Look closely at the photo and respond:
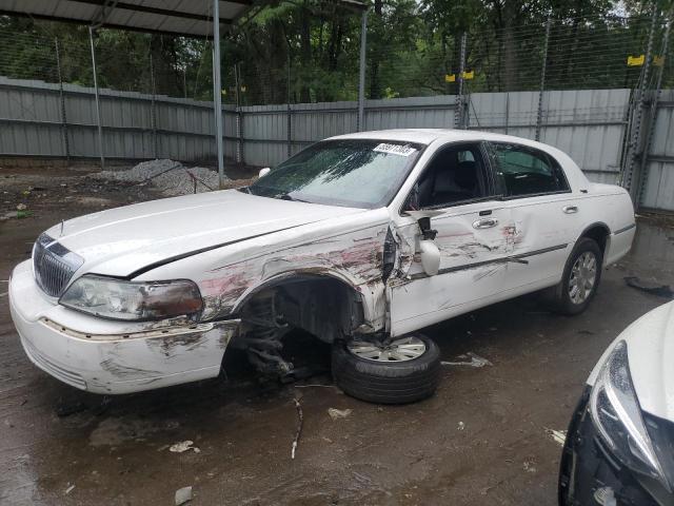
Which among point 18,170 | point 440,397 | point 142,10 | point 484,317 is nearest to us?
point 440,397

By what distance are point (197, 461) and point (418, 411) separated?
4.49 ft

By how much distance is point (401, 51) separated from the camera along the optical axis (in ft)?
52.2

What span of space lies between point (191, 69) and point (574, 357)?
908 inches

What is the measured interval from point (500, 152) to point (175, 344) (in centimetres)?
308

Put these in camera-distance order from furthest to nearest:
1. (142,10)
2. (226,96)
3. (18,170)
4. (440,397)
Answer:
(226,96)
(18,170)
(142,10)
(440,397)

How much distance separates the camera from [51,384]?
11.5ft

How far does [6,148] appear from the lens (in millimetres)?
16328

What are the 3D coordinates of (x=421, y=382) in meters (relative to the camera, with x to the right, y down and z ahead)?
(0.54, 0.82, 3.35)

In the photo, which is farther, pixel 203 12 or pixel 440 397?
pixel 203 12

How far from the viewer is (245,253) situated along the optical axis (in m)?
2.78

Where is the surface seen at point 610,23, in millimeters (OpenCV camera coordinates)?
(5562, -4662, 10766)

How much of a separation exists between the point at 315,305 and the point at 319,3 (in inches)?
490

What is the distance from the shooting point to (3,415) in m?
3.14

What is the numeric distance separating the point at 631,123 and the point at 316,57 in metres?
13.4

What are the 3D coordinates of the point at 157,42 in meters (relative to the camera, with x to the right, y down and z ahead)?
(-6.70, -7.84, 19.75)

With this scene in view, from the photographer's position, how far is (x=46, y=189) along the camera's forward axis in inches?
497

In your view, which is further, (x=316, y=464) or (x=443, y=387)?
(x=443, y=387)

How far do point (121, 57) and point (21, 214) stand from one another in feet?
47.9

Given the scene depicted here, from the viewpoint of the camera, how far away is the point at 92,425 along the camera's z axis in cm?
307

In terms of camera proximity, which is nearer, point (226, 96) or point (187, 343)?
point (187, 343)

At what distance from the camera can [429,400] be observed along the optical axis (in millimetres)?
3490

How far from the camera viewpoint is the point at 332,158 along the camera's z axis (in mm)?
4164
